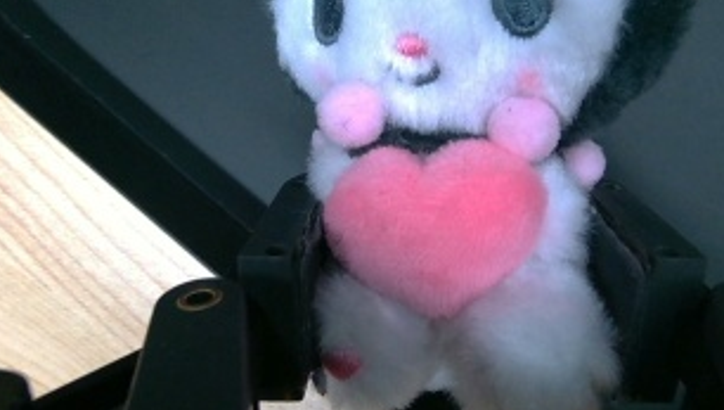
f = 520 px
- measured depth of the surface at (684, 188): 12 centimetres
- the surface at (434, 178) z-depth: 7 centimetres
- direct distance the surface at (670, 8)–the surface at (95, 72): 14 centimetres
- closer: the surface at (621, 197) or the surface at (69, 86): the surface at (621, 197)
- the surface at (670, 8) depth: 7 centimetres
- nearer the camera, the surface at (701, 351) or the surface at (95, 72): the surface at (701, 351)
- straight-line distance the surface at (701, 351) to the surface at (621, 197): 3 centimetres
